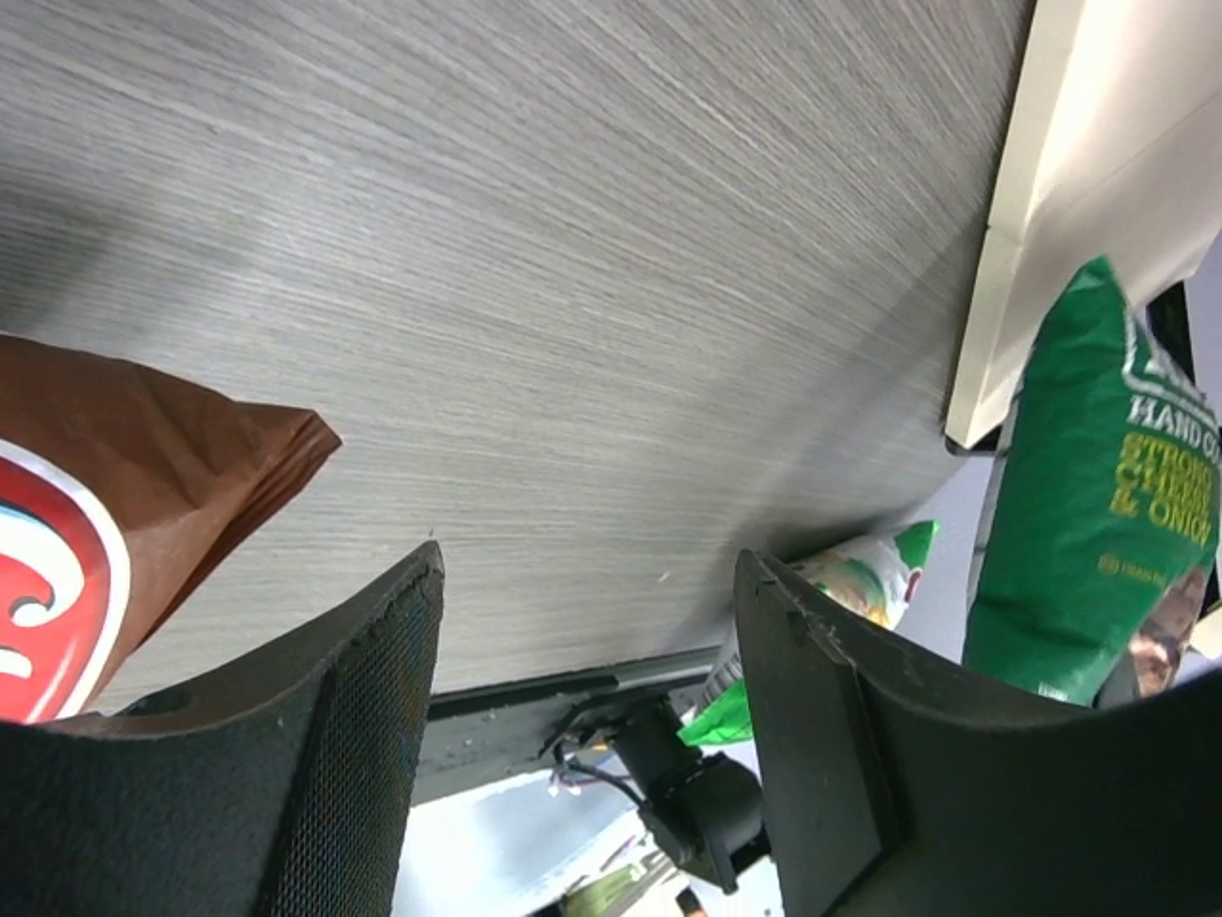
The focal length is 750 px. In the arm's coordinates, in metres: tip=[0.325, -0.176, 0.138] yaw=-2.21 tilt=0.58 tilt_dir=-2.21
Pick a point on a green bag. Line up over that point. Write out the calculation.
Green bag: pixel (1100, 530)
Spot straight below the gripper: (360, 250)
Gap right in the picture ≈ 0.257 m
Gap up in the picture ≈ -0.157 m
Picture right, in the arm's axes = (cos(yaw), sin(yaw)) = (cos(-2.21), sin(-2.21)) = (-0.597, -0.803)
Picture up, in the arm's axes = (-sin(yaw), cos(yaw)) = (0.803, -0.597)
Move = gap right × picture right + gap up × picture up = 0.257 × (-0.597, -0.803) + (-0.157) × (0.803, -0.597) = (-0.280, -0.113) m
Target = tip + move = (0.325, -0.176) + (-0.280, -0.113) = (0.045, -0.289) m
Length of the move = √((-0.280)² + (-0.113)²) = 0.302 m
Lined up already (within 0.02 m)? 0.302 ≥ 0.02, so no
